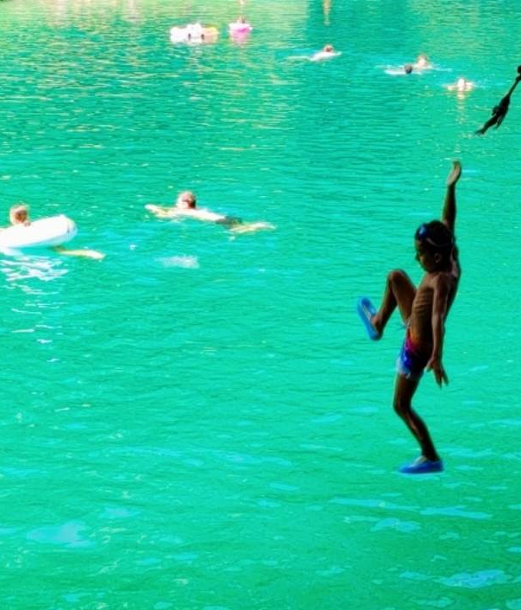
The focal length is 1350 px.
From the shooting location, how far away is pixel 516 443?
47.8 ft

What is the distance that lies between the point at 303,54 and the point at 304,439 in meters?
31.5

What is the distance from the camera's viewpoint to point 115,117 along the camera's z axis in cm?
3440

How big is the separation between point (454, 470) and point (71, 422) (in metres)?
4.39

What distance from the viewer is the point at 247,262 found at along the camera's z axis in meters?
21.5

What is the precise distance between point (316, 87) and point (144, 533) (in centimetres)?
2774

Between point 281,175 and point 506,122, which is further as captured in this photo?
point 506,122

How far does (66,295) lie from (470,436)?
7.49 metres

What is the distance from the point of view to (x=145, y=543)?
41.4 ft

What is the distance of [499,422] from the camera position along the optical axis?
49.7 ft

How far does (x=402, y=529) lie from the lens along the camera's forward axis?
41.6 feet

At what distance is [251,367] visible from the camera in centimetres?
1683

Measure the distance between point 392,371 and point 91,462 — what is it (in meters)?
4.40

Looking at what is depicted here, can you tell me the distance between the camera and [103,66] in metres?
41.9

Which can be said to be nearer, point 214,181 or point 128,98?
point 214,181

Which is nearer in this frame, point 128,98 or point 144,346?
point 144,346

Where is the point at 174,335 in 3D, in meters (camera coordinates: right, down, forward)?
(-1.14, 0.41, 18.11)

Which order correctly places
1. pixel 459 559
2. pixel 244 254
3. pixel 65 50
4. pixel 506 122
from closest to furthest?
pixel 459 559
pixel 244 254
pixel 506 122
pixel 65 50

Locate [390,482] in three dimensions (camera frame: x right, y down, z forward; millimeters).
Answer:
(1321, 1800, 13732)

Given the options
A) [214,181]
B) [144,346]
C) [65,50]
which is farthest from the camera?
[65,50]

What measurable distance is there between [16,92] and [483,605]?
94.0 ft

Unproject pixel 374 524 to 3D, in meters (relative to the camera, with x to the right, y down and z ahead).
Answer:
(1.08, 2.07, 12.81)

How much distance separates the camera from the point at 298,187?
87.3 ft
